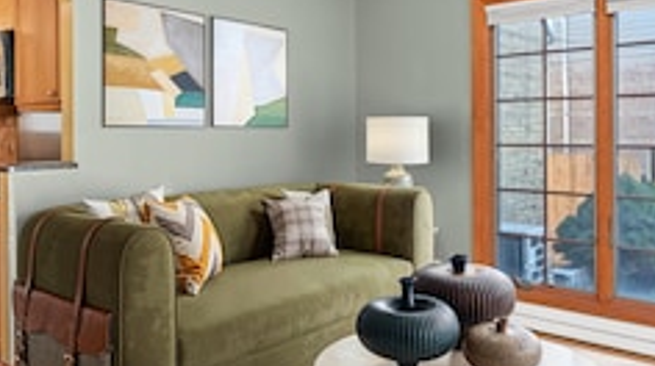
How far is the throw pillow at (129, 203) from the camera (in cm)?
300.4
